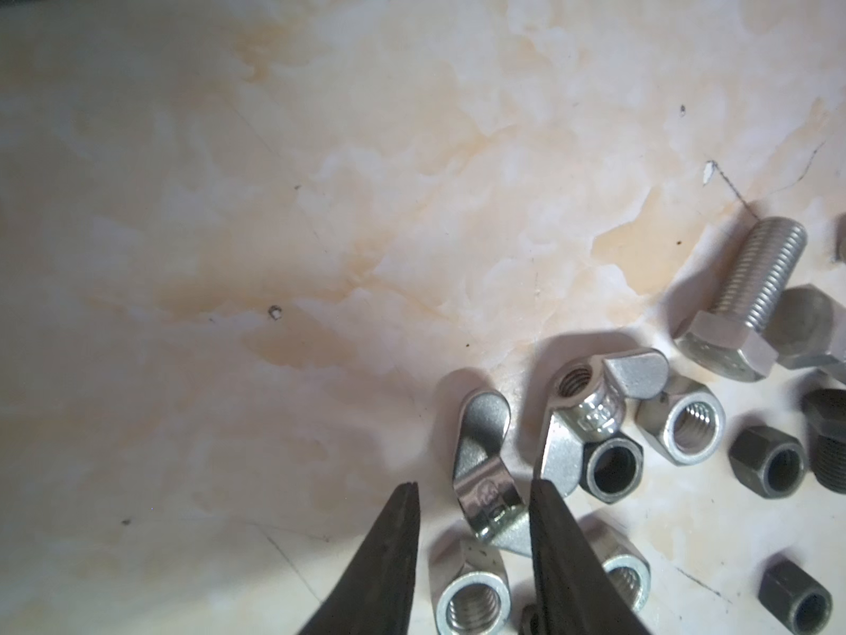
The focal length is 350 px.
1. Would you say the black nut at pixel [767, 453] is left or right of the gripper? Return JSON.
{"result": "right"}
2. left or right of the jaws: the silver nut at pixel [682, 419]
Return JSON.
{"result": "right"}
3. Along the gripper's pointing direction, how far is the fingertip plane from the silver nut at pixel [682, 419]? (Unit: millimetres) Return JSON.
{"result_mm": 28}
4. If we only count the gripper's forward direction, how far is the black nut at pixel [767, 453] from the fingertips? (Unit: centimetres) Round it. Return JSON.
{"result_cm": 3}
